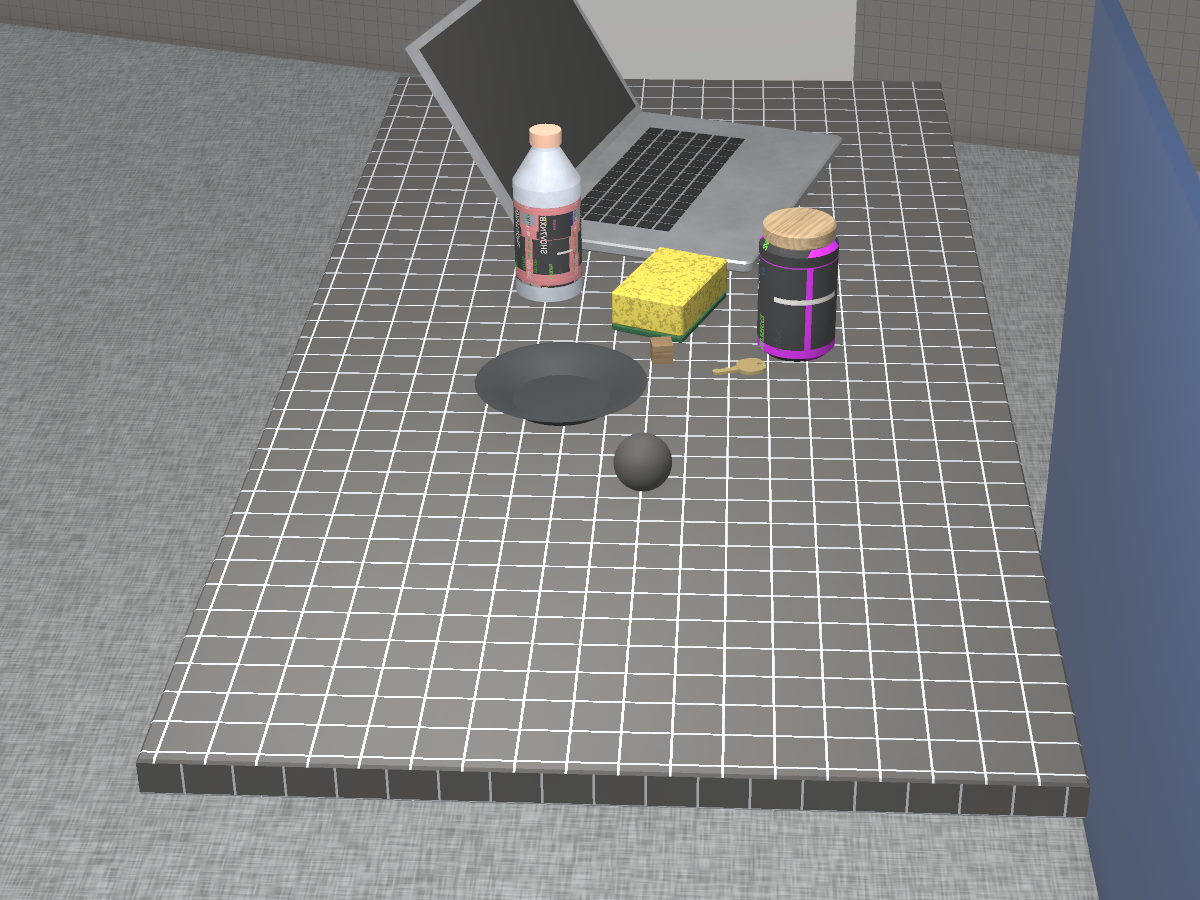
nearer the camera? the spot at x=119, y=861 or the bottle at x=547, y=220 bottle at x=547, y=220
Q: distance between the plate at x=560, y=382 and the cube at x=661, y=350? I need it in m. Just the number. 0.10
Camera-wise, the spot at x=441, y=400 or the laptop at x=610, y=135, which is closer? spot at x=441, y=400
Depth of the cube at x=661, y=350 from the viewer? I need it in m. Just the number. 2.05
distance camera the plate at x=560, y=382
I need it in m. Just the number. 2.02
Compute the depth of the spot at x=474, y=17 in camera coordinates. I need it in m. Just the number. 2.35
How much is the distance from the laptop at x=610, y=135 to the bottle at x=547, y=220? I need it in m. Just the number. 0.40
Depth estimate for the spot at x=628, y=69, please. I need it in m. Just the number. 4.36
